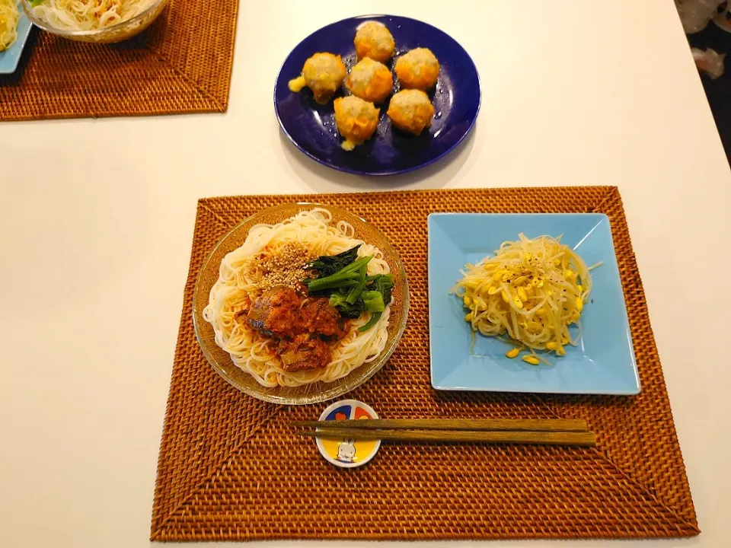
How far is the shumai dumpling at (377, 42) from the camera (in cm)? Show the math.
Edges: (375, 20), (375, 60)
Real span ≈ 4.1 cm
Apparent span = 60 − 20 = 40 px
Focal length ≈ 550 px
Depth = focal length × real span / apparent span = 550 × 4.1 / 40 = 56.4 cm
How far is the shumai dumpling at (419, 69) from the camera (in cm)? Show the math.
Edges: (393, 69), (439, 69)
Real span ≈ 4.6 cm
Apparent span = 439 − 393 = 46 px
Depth = focal length × real span / apparent span = 550 × 4.6 / 46 = 55.0 cm
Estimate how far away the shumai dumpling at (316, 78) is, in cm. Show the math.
Edges: (328, 52), (295, 92)
Real span ≈ 5.2 cm
Apparent span = √((328 − 295)² + (92 − 52)²) = 52 px
Depth = focal length × real span / apparent span = 550 × 5.2 / 52 = 55.0 cm
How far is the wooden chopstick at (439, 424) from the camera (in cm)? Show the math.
Edges: (293, 424), (587, 424)
Real span ≈ 22.9 cm
Apparent span = 587 − 293 = 294 px
Depth = focal length × real span / apparent span = 550 × 22.9 / 294 = 42.8 cm
